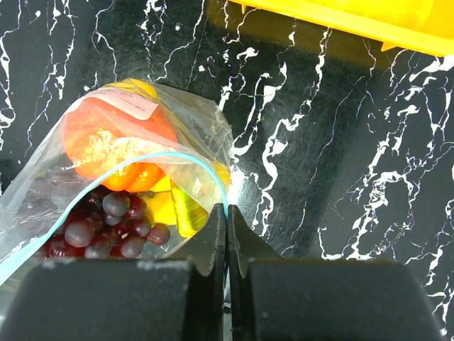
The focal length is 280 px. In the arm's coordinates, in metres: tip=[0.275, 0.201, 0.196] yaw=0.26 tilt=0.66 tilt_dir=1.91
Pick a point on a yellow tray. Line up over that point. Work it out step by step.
Yellow tray: pixel (424, 25)
Where the gripper would land: (239, 156)
Gap right in the image ≈ 0.189 m
Gap up in the image ≈ 0.137 m
Image right, in the arm's axes = (cos(yaw), sin(yaw)) = (cos(0.26), sin(0.26)) = (0.966, 0.257)
Image up, in the arm's axes = (-sin(yaw), cos(yaw)) = (-0.257, 0.966)
Move = gap right * image right + gap up * image up = 0.189 * (0.966, 0.257) + 0.137 * (-0.257, 0.966) = (0.147, 0.181) m
Target = tip + move = (0.275, 0.201) + (0.147, 0.181) = (0.422, 0.382) m
Length of the move = sqrt(0.147^2 + 0.181^2) = 0.233 m
Lined up to begin with (within 0.02 m)? 0.233 >= 0.02, so no
